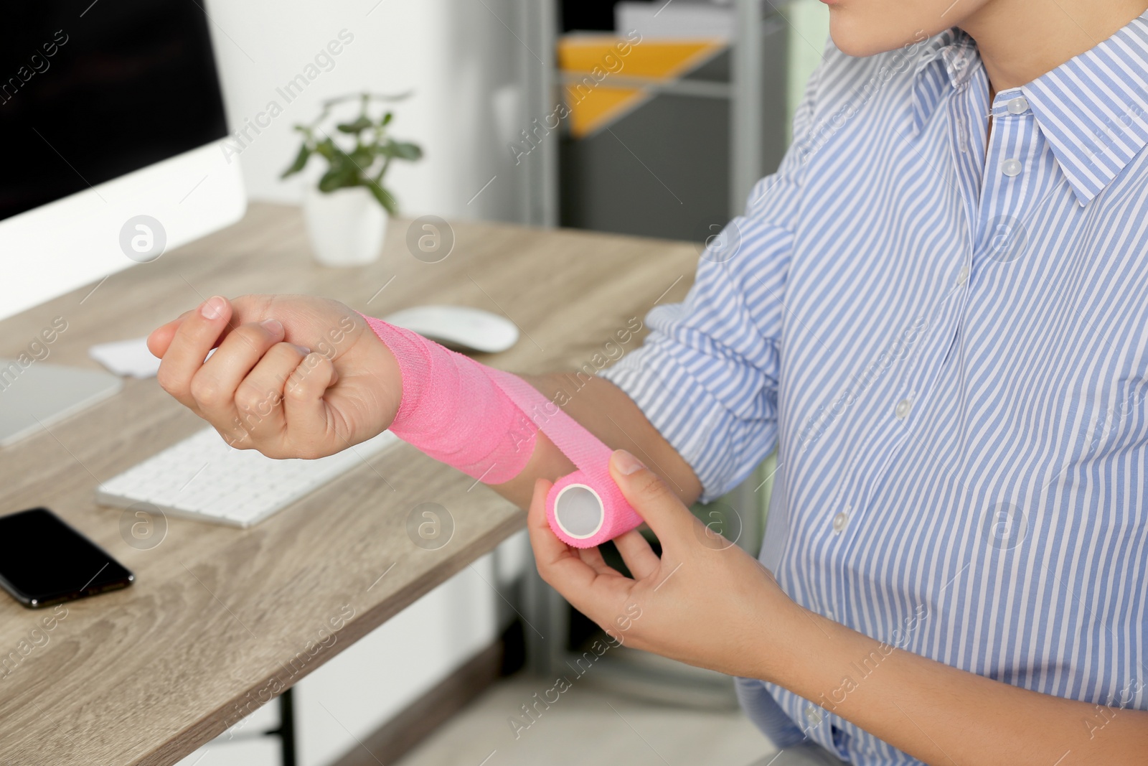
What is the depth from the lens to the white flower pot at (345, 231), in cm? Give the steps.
Opposite edges: (304, 216), (388, 216)
True size across the line of sight ≈ 6.4 cm
Size in the image = 388 - 304 = 84 px
Focal length ≈ 2560 px
Distance from the camera = focal length · true size / size in the image = 2560 · 6.4 / 84 = 195.0 cm
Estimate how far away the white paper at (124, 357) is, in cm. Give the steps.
Opposite edges: (89, 351), (160, 363)
True size across the line of sight ≈ 5.0 cm
Size in the image = √((160 - 89)² + (363 - 351)²) = 72 px
Distance from the camera = focal length · true size / size in the image = 2560 · 5.0 / 72 = 177.8 cm
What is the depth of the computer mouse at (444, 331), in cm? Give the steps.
Opposite edges: (388, 315), (517, 339)
True size across the line of sight ≈ 9.2 cm
Size in the image = √((517 - 388)² + (339 - 315)²) = 131 px
Distance from the camera = focal length · true size / size in the image = 2560 · 9.2 / 131 = 179.8 cm
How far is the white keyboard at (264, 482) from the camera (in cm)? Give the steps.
Opposite edges: (97, 497), (396, 438)
True size across the line of sight ≈ 19.1 cm
Size in the image = √((396 - 97)² + (497 - 438)²) = 305 px
Distance from the camera = focal length · true size / size in the image = 2560 · 19.1 / 305 = 160.3 cm
